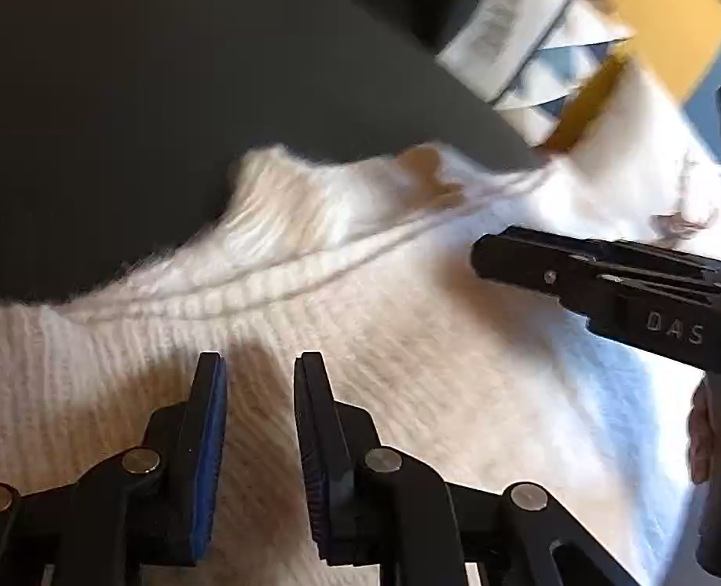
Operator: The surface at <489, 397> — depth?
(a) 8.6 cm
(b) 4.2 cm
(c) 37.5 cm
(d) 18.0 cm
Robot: d
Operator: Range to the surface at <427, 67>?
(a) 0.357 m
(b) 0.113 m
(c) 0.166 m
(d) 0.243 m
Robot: a
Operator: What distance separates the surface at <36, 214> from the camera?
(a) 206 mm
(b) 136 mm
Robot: b
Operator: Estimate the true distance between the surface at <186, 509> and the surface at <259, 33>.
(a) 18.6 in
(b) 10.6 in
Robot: b
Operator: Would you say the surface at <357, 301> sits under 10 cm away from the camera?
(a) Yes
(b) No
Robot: b
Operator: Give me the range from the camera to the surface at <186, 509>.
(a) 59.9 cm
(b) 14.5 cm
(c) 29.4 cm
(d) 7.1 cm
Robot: d
